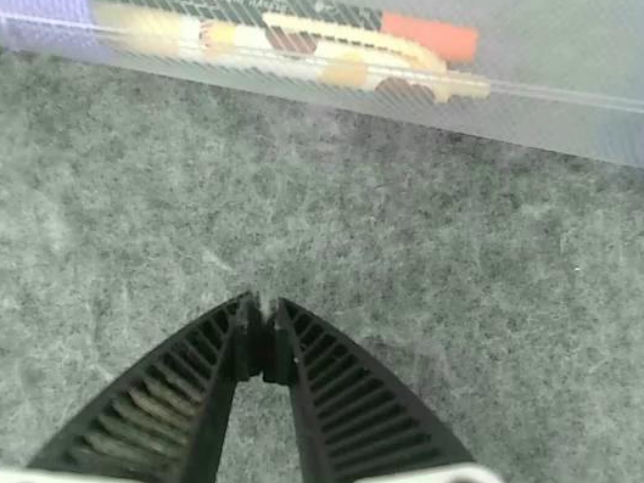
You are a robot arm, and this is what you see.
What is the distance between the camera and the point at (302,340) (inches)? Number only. 4.5
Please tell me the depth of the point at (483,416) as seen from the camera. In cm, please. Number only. 13.9
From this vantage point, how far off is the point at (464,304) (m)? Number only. 0.142
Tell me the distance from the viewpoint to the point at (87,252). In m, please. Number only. 0.135
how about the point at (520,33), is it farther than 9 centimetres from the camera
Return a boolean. true
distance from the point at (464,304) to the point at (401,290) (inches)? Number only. 0.7
